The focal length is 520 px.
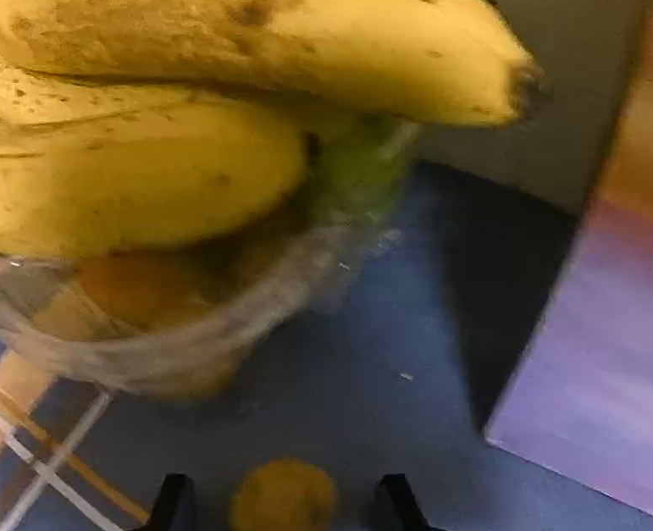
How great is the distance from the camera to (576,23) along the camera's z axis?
13.5cm

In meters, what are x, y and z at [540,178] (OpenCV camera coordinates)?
(0.079, -0.034, 0.181)

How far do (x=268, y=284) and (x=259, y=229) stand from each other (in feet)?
0.081

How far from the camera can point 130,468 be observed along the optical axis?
12.5 centimetres

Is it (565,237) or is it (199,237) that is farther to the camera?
(565,237)

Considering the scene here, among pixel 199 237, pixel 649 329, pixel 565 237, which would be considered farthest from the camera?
pixel 565 237

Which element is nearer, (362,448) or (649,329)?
(649,329)

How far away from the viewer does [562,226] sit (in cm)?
17.7

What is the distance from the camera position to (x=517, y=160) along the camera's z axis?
18.2cm

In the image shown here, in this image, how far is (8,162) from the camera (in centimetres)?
11.4

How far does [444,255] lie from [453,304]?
20 millimetres

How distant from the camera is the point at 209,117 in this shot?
0.109 meters

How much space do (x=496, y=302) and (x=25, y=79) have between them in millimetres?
171

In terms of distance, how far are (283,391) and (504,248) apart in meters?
0.089

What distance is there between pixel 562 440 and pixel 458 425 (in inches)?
1.16

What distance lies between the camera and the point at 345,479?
0.404 feet

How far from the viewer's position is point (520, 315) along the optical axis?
0.153m

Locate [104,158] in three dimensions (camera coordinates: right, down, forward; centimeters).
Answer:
(-4.8, -2.5, 10.6)

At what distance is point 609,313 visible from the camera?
0.299ft

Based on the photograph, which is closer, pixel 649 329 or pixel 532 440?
pixel 649 329

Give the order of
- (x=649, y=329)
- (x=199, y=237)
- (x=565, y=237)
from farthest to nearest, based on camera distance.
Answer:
(x=565, y=237)
(x=199, y=237)
(x=649, y=329)

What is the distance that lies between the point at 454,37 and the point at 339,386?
9.6cm

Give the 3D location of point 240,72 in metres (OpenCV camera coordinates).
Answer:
(-0.017, -0.041, 0.103)
